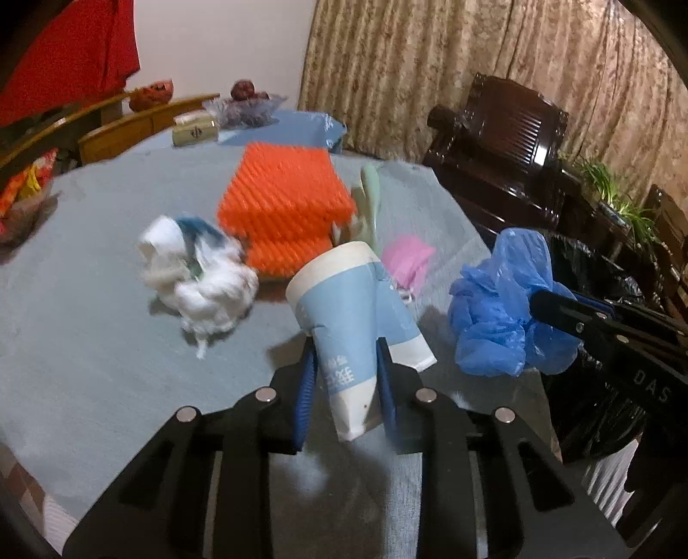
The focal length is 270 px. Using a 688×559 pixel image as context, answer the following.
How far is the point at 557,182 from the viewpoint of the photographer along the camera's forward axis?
88.4cm

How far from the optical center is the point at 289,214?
0.611ft

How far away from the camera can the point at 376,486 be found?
0.114m

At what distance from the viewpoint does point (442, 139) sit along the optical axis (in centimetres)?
116.3

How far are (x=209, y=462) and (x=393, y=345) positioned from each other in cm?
9.7

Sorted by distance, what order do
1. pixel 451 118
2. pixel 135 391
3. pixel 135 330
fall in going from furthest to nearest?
pixel 451 118
pixel 135 330
pixel 135 391

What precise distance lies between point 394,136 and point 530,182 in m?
1.171

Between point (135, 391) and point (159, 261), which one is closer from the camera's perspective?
point (135, 391)

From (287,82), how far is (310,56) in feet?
1.204

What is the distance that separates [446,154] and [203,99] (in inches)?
52.44

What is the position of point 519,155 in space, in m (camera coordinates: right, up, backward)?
(1.129, 0.835, -1.313)

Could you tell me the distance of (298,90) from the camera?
2.042 m

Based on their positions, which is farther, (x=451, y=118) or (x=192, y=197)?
(x=451, y=118)

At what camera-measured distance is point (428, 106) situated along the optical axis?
1.681 metres

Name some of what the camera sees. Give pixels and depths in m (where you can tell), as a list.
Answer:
- blue tablecloth (86, 344)
- tissue box (194, 131): 0.473 m
- fruit bowl (245, 108): 0.580 m
- pink packet (406, 256): 0.228 m

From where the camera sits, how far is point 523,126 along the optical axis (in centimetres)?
122.4

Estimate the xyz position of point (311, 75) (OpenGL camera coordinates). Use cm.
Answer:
(-33.6, 196.6, -192.7)

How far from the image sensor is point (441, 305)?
221 millimetres
